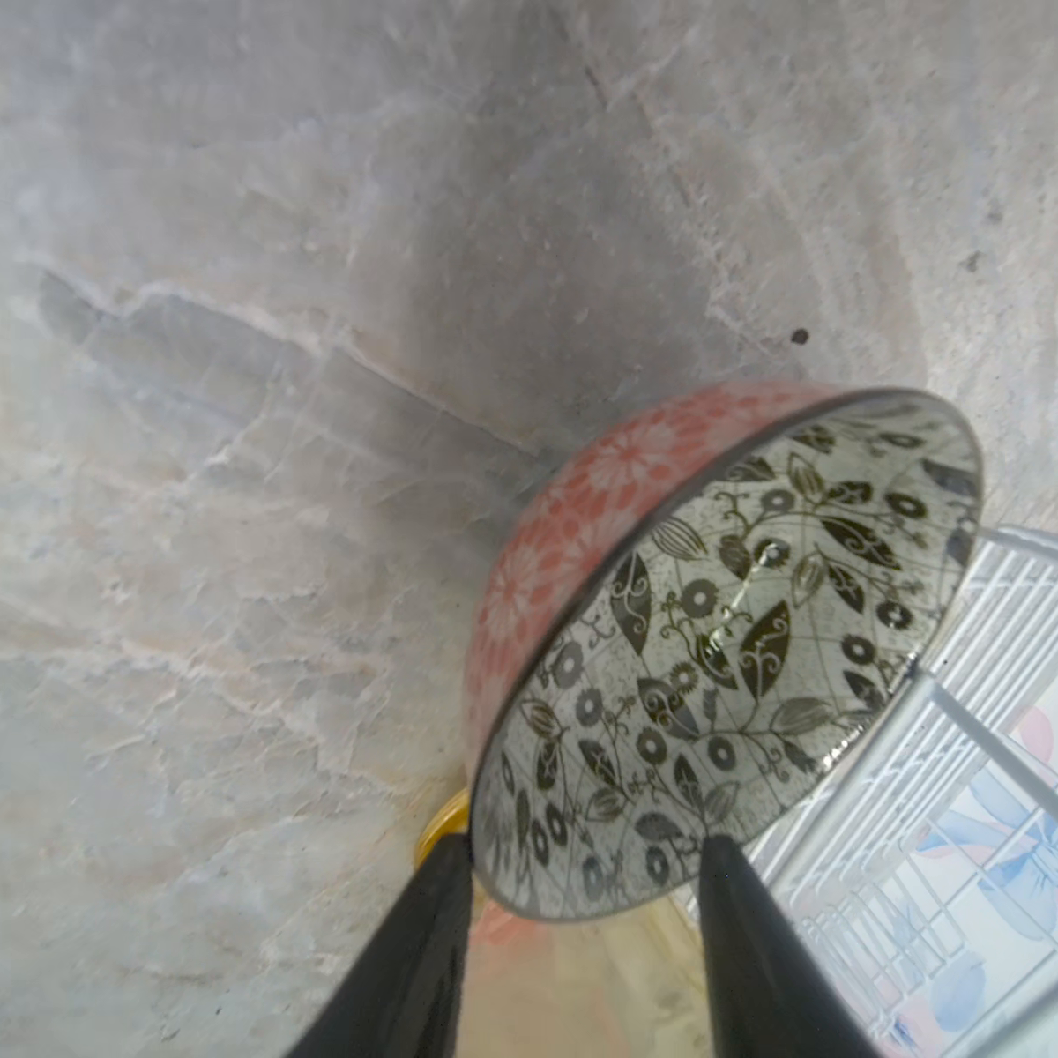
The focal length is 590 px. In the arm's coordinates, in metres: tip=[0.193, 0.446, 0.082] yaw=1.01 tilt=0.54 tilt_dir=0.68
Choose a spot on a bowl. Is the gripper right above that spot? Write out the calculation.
Bowl: pixel (700, 642)
Where the gripper would land: (441, 602)
Gap right in the image ~ 0.064 m
Gap up in the image ~ -0.026 m
Image right, in the arm's axes = (cos(yaw), sin(yaw)) = (cos(1.01), sin(1.01)) = (0.532, 0.847)
Image up, in the arm's axes = (-sin(yaw), cos(yaw)) = (-0.847, 0.532)
Move = gap right * image right + gap up * image up = 0.064 * (0.532, 0.847) + (-0.026) * (-0.847, 0.532) = (0.056, 0.040) m
Goal = tip + move = (0.193, 0.446) + (0.056, 0.040) = (0.249, 0.486) m
Distance to move = sqrt(0.056**2 + 0.040**2) = 0.069 m
Lined up (within 0.02 m)? 0.069 >= 0.02, so no
